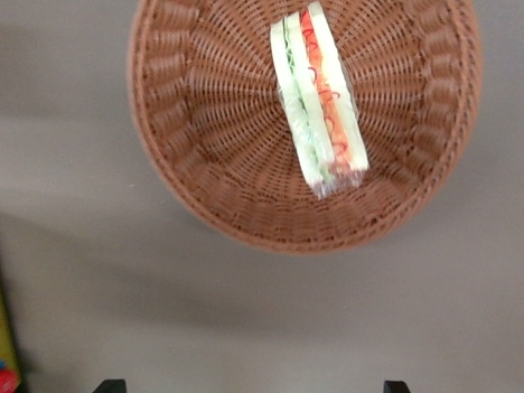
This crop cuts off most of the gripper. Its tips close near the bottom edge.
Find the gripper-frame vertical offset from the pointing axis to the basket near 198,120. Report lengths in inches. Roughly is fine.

up 5 inches

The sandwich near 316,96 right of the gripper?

yes

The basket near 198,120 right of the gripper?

no

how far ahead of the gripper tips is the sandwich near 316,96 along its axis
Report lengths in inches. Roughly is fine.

8 inches

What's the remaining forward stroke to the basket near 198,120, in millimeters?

285 millimeters

